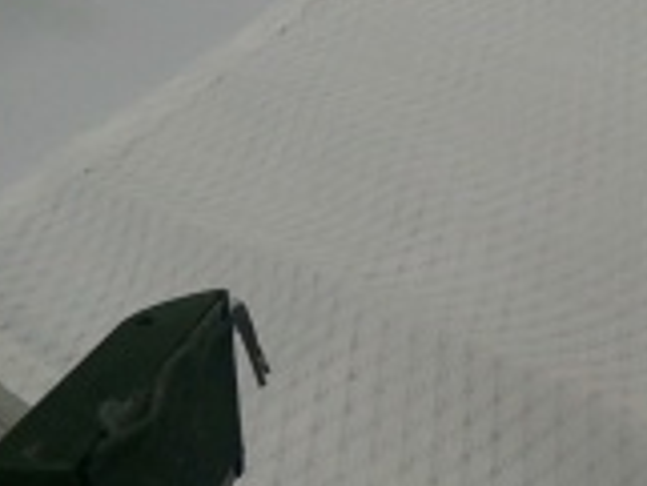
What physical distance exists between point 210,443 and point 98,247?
17.5 centimetres

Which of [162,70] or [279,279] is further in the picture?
[162,70]

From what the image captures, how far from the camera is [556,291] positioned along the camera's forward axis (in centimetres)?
20.4

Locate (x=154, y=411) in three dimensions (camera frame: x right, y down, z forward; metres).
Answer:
(-0.014, 0.015, 0.079)

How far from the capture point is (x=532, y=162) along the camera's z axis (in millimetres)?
238

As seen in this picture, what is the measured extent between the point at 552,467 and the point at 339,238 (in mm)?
87

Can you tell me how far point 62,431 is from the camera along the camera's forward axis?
75 mm

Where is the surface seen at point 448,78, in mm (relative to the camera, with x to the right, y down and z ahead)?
(40, -51, 273)

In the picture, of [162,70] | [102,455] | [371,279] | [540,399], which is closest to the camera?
[102,455]

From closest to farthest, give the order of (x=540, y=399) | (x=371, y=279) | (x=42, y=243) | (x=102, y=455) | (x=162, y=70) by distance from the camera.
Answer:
1. (x=102, y=455)
2. (x=540, y=399)
3. (x=371, y=279)
4. (x=42, y=243)
5. (x=162, y=70)

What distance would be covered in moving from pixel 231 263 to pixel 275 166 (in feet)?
0.126

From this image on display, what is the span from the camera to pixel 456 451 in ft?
0.601

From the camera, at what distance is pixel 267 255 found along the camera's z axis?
23.7cm

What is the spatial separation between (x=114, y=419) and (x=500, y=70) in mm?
217

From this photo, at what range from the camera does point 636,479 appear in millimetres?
168

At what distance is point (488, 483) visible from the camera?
0.176m

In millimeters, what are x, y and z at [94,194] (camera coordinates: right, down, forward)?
(-66, -14, 274)

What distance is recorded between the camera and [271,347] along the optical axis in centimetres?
21.5

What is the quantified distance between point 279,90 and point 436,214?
8.2 centimetres

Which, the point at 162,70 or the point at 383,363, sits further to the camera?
the point at 162,70

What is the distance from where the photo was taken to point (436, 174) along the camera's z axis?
0.244 m

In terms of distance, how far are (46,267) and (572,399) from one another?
0.151 meters
